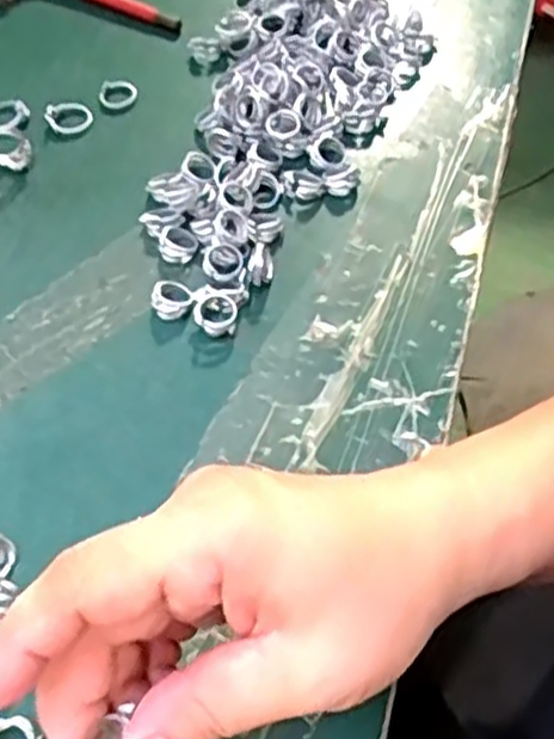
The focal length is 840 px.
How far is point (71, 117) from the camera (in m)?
0.43
